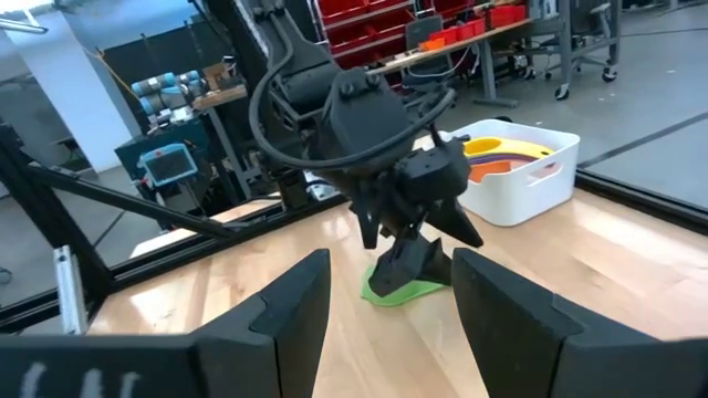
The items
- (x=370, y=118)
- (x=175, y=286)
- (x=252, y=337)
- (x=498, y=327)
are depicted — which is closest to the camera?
(x=252, y=337)

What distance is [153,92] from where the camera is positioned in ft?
7.507

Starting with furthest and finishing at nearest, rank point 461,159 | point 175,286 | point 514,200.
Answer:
point 175,286 > point 514,200 > point 461,159

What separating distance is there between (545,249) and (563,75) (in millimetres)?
3480

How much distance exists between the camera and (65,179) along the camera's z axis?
507 millimetres

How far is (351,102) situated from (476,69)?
3810mm

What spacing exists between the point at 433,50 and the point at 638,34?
2780 millimetres

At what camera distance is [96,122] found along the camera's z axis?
434.0cm

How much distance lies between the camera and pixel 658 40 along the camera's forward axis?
395.3cm

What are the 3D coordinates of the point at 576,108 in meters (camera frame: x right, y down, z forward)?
(1.810, -0.754, 2.911)

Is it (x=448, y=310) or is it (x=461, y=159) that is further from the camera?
(x=448, y=310)

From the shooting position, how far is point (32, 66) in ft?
13.202

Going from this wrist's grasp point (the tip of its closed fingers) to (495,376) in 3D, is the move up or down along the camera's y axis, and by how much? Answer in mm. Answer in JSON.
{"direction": "down", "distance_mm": 21}

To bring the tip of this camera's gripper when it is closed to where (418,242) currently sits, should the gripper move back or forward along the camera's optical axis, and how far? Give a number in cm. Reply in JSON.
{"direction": "forward", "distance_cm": 19.7}

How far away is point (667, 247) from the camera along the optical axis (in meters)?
0.351

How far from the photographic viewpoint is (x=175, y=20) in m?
3.812

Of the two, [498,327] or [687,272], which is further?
[687,272]

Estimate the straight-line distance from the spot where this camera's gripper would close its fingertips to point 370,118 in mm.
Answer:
171

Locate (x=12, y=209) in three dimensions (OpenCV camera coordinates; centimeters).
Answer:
(-442.7, 10.7, 460.1)

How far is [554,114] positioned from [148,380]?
11.255 feet

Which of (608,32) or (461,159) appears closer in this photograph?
(461,159)

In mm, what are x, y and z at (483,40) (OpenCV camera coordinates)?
(1185, -1483, 3291)

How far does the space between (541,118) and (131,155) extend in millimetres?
3065

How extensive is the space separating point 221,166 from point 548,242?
2.499 m

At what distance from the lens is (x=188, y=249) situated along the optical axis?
61.6 cm

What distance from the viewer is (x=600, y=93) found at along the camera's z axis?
3086mm

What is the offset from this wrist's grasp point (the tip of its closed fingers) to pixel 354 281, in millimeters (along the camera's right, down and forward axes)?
(-12, 80, 332)
